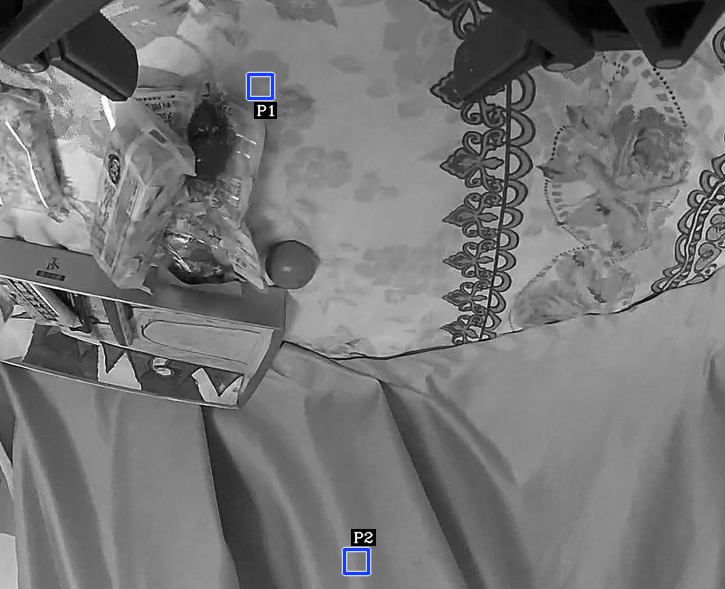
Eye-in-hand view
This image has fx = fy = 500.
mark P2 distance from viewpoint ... 48.3 centimeters
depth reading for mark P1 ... 21.6 centimeters
